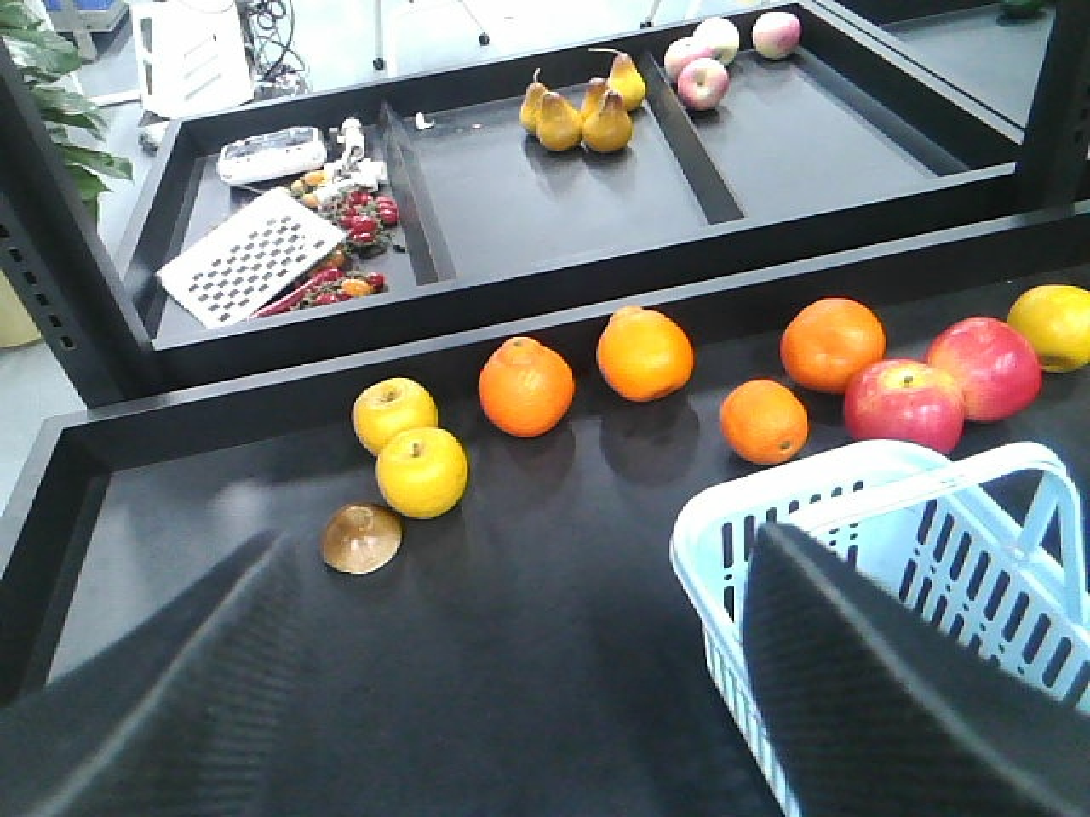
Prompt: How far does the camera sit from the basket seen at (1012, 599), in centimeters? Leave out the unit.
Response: 50.4

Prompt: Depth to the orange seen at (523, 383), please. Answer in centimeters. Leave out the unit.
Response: 78.2

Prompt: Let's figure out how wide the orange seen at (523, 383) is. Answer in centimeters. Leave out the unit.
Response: 8.9

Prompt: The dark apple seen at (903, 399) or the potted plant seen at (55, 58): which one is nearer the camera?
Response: dark apple

